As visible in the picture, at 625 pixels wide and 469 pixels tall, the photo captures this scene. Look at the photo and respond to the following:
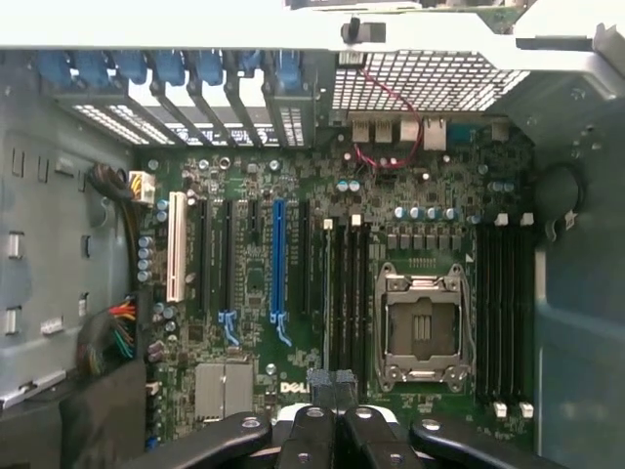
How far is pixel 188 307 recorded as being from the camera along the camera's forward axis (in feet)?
1.031

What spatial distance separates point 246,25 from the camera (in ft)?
0.547

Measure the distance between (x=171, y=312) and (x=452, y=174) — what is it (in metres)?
0.255

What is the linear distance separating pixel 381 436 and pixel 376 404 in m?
0.242

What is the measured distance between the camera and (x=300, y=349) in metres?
0.312

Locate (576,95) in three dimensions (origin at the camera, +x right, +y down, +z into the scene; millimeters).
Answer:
(143, -78, 205)

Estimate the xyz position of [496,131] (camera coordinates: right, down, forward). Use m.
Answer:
(0.142, -0.083, 0.293)

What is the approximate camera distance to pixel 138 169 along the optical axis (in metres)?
0.318

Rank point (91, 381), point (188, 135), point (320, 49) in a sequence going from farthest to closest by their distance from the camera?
point (188, 135), point (91, 381), point (320, 49)

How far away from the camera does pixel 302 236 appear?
0.308 meters

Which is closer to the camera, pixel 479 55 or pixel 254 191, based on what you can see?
pixel 479 55

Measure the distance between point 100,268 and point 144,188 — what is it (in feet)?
0.224

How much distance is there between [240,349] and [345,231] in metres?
0.128

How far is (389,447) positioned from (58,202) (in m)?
0.234

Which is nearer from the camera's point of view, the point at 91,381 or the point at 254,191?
the point at 91,381

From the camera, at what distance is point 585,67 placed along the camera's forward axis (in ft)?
0.595

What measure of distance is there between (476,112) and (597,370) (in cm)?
19.2

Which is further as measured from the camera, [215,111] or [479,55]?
[215,111]

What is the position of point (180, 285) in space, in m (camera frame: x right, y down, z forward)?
(-0.104, 0.037, 0.304)

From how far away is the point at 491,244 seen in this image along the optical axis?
31.1 cm

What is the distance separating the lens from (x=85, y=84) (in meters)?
0.209

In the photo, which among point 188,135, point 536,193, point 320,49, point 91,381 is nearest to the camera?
point 320,49

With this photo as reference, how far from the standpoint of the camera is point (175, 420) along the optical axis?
1.020ft
